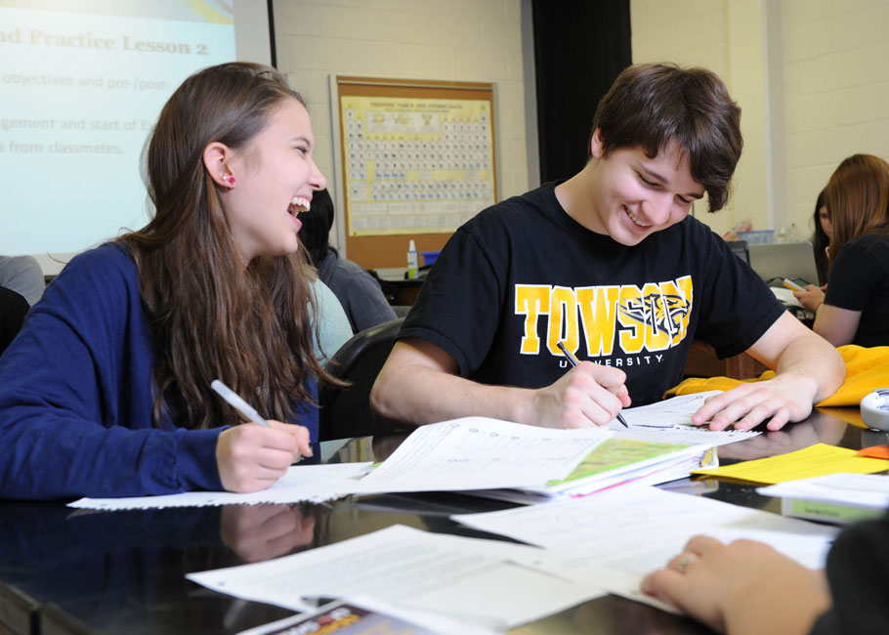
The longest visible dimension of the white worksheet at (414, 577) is 0.3m.
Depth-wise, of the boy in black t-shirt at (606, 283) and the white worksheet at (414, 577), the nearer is the white worksheet.
